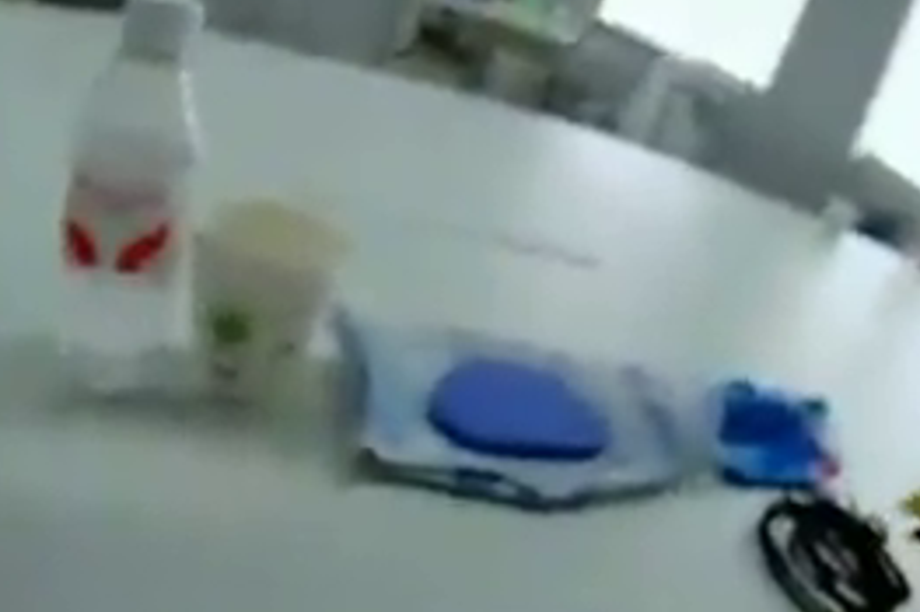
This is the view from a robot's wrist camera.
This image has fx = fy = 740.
how long is the paper cup located at [271, 257] actually, not in the image
9.4 cm.

Kindly provide the distance between the plastic bottle located at [138, 145] and the blue disc located at [501, 407].
23.0 cm.

Range to the paper cup located at [271, 257]?
30.8 cm.

Along the viewing direction, how far away is the blue disc located at [501, 407]?
39.4 cm.

What's the paper cup located at [271, 257]'s width?
6.0 cm.

